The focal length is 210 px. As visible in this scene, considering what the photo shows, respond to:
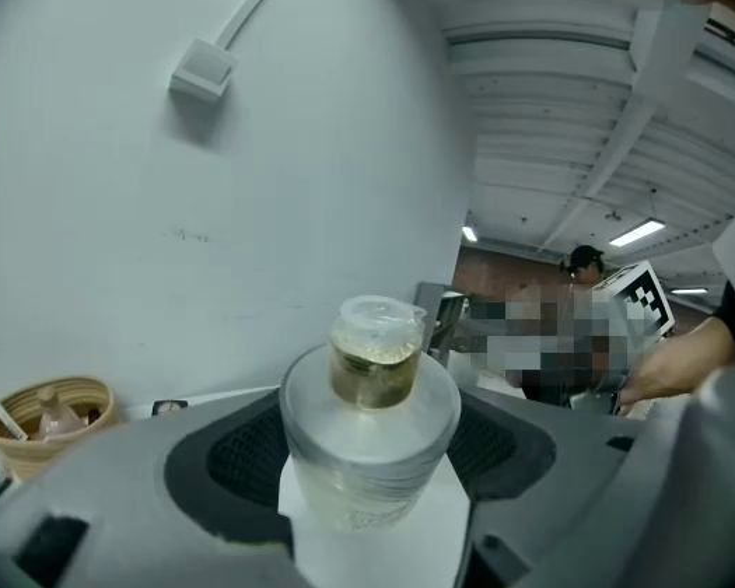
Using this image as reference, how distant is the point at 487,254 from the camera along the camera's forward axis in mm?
4364

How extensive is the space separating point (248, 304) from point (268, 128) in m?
0.366

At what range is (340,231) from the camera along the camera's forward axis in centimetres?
58.0

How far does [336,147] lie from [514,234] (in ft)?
15.547

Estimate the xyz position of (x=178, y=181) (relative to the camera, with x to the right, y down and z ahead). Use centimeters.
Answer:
(-30.1, -17.7, 24.3)

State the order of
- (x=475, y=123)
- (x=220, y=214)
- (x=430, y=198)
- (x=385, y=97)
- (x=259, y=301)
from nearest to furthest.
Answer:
1. (x=220, y=214)
2. (x=259, y=301)
3. (x=385, y=97)
4. (x=430, y=198)
5. (x=475, y=123)

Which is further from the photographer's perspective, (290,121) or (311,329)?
(311,329)

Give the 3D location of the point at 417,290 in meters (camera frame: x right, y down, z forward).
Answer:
(0.285, -0.019, 1.176)

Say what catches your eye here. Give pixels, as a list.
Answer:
- small clear bottle [371,420]

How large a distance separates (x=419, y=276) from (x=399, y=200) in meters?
0.475

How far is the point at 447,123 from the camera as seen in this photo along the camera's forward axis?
0.999 meters

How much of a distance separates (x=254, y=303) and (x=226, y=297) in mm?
65

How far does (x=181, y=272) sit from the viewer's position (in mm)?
289

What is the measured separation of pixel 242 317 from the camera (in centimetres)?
40.9

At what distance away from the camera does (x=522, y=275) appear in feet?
13.338

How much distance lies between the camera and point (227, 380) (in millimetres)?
404

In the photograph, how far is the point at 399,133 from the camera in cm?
67.0

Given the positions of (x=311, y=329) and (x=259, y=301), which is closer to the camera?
(x=259, y=301)
